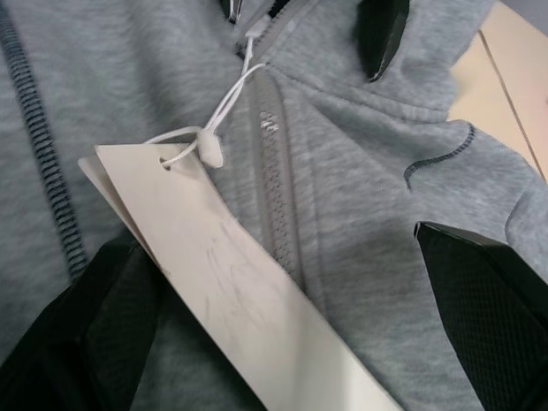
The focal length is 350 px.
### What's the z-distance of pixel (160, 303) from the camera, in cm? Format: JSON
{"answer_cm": 8.1}

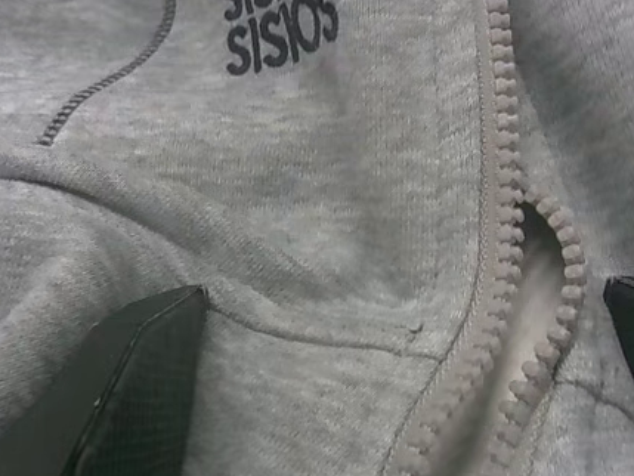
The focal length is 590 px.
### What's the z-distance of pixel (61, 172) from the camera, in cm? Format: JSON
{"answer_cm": 11.2}

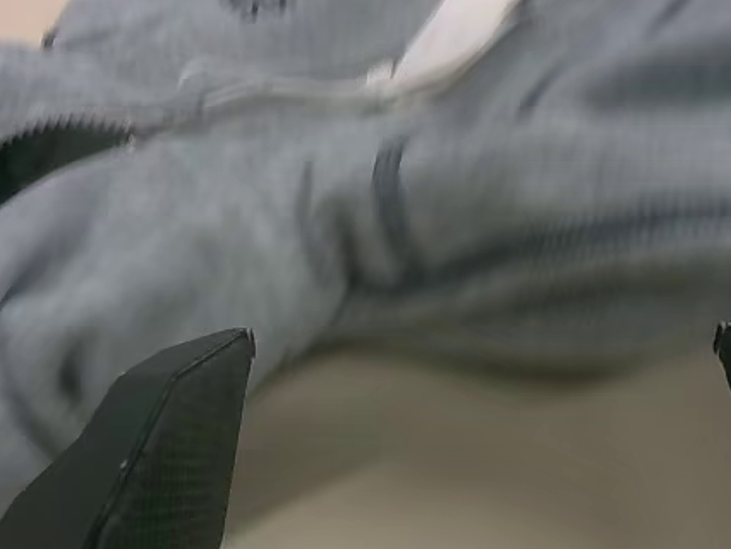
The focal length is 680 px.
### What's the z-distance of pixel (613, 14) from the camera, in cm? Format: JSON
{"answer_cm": 18.9}

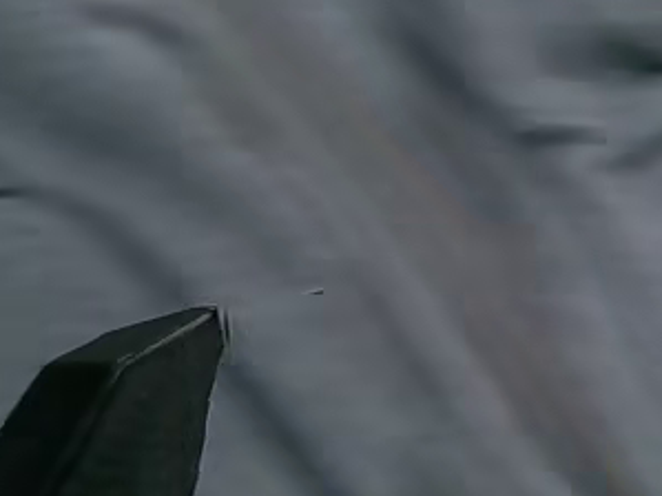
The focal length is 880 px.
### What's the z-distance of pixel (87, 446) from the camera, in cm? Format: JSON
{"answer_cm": 7.1}

